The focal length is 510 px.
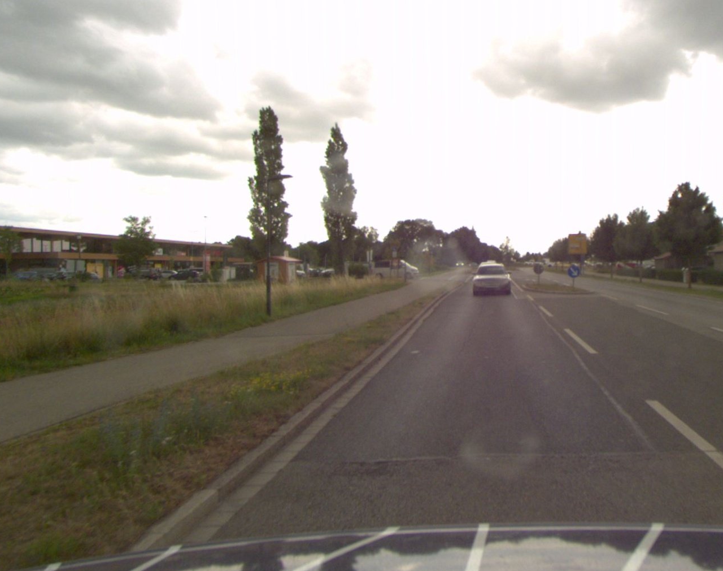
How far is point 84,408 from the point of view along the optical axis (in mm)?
6976

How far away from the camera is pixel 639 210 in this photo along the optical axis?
136 feet

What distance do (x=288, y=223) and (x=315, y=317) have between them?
3974 cm

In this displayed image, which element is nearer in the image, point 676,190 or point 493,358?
point 493,358

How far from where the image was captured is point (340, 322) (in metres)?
15.2

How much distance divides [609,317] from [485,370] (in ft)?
24.9

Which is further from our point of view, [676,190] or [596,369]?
[676,190]

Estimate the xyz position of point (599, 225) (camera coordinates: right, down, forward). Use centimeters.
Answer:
(2625, -664, 5241)

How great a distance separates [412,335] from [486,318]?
3.76 m

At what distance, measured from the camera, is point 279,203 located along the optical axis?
54542 mm

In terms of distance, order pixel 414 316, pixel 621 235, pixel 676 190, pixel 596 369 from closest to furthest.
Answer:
pixel 596 369, pixel 414 316, pixel 676 190, pixel 621 235

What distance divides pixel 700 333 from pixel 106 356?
38.5 feet

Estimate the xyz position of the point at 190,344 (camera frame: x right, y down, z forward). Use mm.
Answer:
(-3382, 1230, 12071)

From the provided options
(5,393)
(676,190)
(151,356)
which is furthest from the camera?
(676,190)

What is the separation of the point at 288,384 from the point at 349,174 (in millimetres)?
47177

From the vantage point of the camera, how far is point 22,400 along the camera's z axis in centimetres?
773

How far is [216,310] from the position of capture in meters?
14.6

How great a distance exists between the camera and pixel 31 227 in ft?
308

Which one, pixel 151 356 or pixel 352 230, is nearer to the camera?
pixel 151 356

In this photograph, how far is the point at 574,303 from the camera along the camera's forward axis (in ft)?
59.2

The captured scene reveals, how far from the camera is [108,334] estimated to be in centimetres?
1114

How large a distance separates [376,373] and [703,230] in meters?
29.2

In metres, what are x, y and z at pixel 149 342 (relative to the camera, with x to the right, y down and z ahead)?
(-4.03, 1.12, 11.70)
